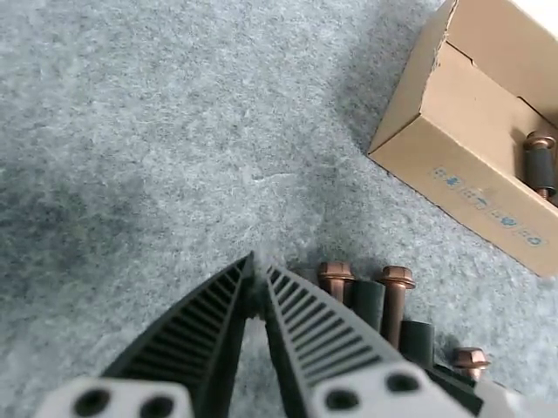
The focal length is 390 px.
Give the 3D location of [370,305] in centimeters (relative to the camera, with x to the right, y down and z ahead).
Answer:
(4.6, 4.8, 19.8)

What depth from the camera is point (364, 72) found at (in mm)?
276

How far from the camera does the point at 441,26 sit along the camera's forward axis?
258mm

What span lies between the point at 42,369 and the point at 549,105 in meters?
0.385

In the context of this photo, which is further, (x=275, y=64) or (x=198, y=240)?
(x=275, y=64)

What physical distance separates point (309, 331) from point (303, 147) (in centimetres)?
15.6

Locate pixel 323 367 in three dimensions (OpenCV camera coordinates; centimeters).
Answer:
(0.9, 3.3, 8.2)

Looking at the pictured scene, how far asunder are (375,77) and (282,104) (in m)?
0.082

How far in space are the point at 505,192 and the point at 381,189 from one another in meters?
0.067

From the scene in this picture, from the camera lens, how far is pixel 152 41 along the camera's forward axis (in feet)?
0.723

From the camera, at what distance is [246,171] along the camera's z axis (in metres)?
0.214

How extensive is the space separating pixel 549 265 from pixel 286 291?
22.4cm

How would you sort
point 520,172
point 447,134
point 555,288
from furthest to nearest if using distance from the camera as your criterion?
point 520,172 > point 555,288 > point 447,134

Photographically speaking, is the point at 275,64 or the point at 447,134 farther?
the point at 275,64

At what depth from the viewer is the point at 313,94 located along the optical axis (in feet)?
0.825

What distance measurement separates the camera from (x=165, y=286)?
17.9 centimetres

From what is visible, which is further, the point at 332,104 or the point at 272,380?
the point at 332,104

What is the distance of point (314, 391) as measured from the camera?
2.91 inches

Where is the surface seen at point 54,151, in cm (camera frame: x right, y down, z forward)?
(-10.3, -2.7, 18.1)

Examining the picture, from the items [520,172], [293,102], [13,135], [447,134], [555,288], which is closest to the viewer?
[13,135]

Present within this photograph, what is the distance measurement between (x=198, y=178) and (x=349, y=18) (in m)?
0.177

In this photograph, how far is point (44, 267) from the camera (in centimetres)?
16.4

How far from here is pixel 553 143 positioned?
0.297 m
